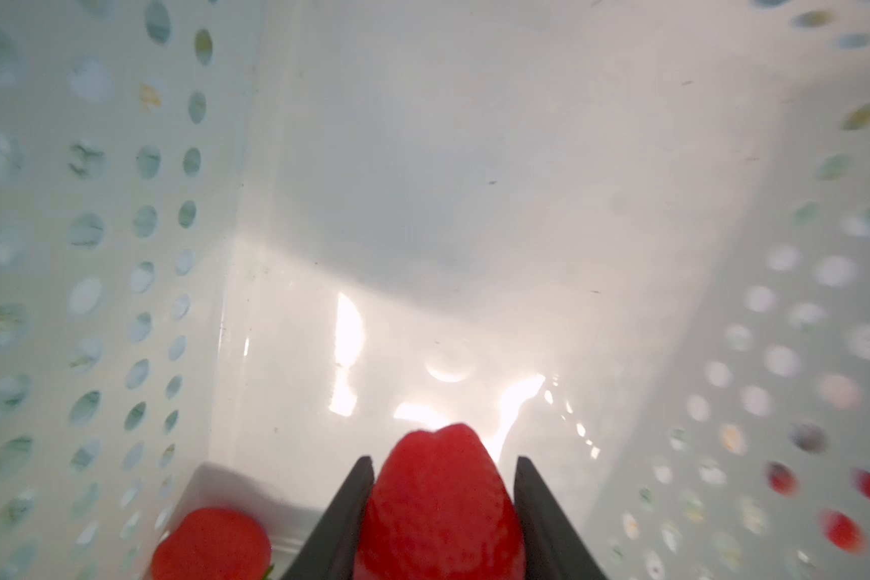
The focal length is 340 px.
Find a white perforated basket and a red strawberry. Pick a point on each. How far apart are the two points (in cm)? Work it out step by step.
White perforated basket: at (305, 228), depth ~ 12.5 cm
Red strawberry: at (439, 546), depth ~ 6.9 cm
Offset in the image plane ~ 8.5 cm
Depth offset = 12.5 - 6.9 = 5.6 cm
Straight-line distance = sqrt(offset in the image plane**2 + depth offset**2) = sqrt(8.5**2 + 5.6**2) = 10.2 cm
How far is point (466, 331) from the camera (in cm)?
14.2
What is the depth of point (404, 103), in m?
0.117
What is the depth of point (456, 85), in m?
0.116
